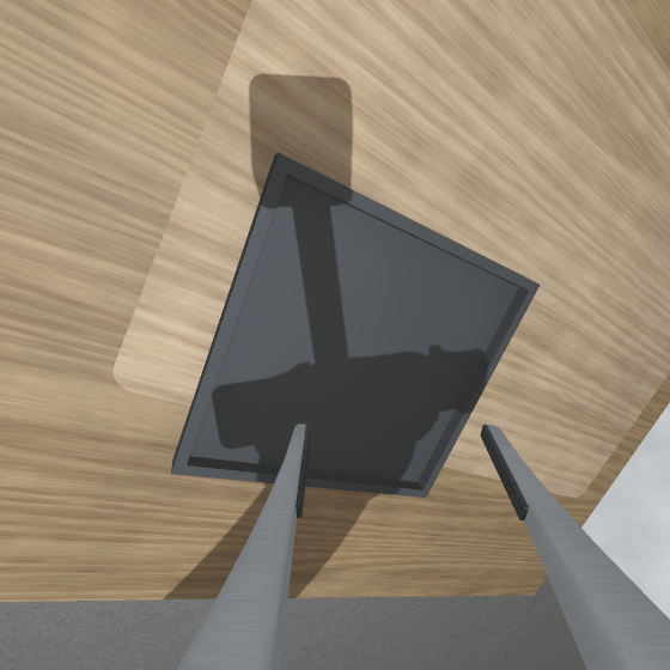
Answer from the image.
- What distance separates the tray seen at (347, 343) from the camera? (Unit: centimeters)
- About 21.8 centimeters
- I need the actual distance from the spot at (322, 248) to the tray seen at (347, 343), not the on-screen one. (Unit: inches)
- About 2.4 inches
